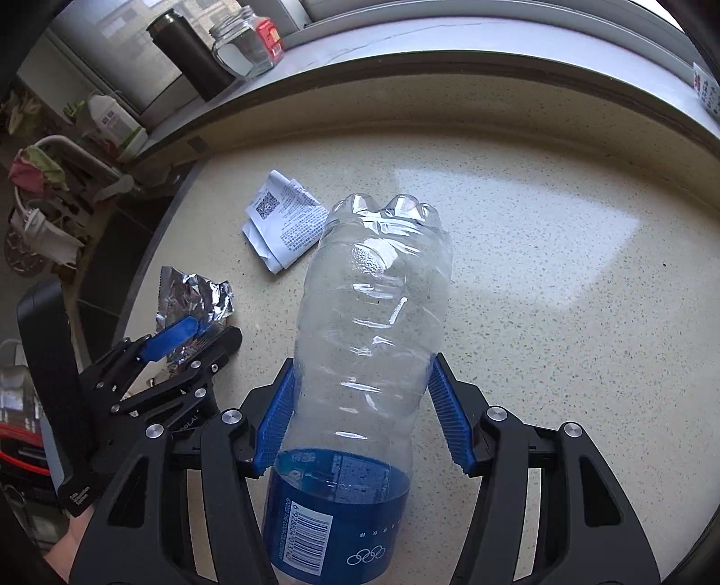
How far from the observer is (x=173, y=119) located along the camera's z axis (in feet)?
1.230

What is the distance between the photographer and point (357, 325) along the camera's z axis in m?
0.102

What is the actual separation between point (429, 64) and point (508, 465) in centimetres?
23.6

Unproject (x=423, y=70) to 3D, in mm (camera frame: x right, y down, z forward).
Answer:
(46, -170, 155)

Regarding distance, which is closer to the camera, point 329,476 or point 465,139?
point 329,476

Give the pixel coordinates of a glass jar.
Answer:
[245,43]

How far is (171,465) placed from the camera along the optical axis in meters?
0.053

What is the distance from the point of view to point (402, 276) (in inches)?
4.16

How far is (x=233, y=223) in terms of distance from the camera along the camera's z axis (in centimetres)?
24.3

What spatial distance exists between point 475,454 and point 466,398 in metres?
0.024

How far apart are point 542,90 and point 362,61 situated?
0.467 ft

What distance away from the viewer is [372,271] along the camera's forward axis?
10.6 cm

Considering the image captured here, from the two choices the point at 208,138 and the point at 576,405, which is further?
the point at 208,138

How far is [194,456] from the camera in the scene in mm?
59

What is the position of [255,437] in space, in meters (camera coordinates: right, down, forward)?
(-0.032, 0.042, 0.069)

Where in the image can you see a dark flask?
(189, 54)

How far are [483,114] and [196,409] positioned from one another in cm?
27.2

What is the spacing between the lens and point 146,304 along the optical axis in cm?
26.9

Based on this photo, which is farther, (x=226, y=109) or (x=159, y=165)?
(x=159, y=165)

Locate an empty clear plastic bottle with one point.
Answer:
(364,341)
